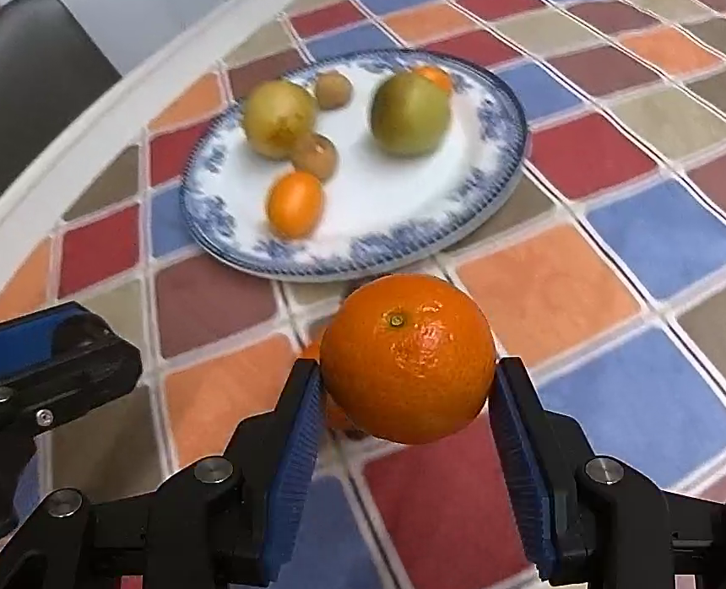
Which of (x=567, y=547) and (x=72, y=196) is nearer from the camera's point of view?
(x=567, y=547)

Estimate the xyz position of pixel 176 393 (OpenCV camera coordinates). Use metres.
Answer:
(-0.090, 0.049, 0.238)

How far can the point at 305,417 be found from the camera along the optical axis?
101mm

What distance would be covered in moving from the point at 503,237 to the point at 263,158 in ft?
0.538

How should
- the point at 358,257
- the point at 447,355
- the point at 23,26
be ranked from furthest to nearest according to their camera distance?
the point at 23,26 > the point at 358,257 > the point at 447,355

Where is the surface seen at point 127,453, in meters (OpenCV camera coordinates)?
(-0.112, 0.077, 0.222)

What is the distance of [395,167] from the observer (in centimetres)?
29.7

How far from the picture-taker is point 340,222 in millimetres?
278

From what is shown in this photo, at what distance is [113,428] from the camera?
0.760ft

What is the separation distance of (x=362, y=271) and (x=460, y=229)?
0.050 m

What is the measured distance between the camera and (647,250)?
0.230 metres

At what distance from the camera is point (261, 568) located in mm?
68

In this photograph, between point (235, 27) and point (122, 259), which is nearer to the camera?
point (122, 259)

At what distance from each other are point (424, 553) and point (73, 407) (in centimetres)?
12.8

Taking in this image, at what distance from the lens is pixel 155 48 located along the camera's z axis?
1.010 m

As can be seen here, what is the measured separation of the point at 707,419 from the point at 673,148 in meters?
0.175

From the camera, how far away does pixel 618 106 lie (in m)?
0.298

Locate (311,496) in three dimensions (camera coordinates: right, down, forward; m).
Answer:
(-0.022, 0.081, 0.197)

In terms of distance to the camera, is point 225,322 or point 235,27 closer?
point 225,322

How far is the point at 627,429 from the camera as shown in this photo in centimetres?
18.3

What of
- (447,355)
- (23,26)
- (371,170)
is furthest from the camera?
(23,26)

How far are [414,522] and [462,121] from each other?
0.235 metres

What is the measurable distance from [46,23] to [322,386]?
87.0 cm
